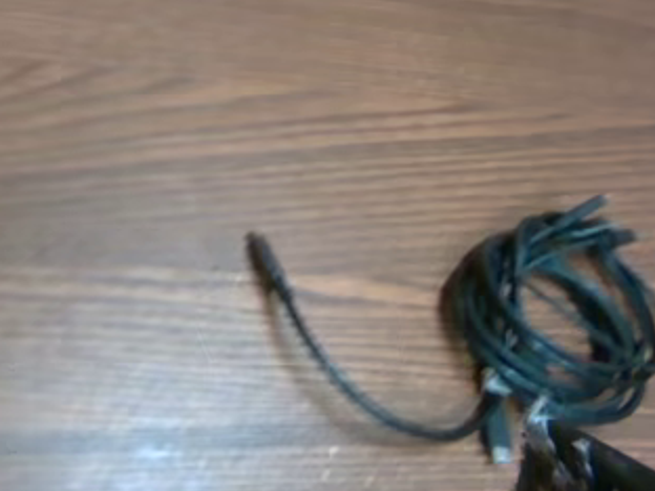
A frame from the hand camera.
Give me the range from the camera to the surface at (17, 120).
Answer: It's roughly 31.9cm from the lens.
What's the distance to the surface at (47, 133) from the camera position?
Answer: Looks like 32.2cm.
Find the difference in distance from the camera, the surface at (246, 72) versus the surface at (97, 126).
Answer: My estimate is 5.6cm.
